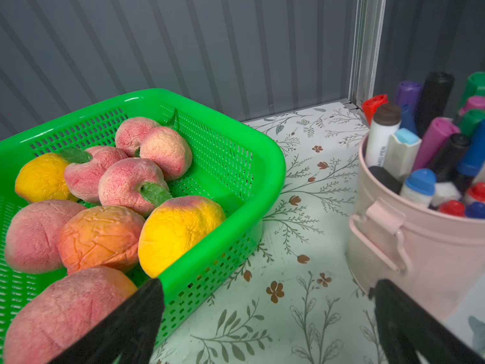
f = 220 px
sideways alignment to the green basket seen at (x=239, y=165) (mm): left by 38
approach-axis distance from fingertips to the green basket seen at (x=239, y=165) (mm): 158
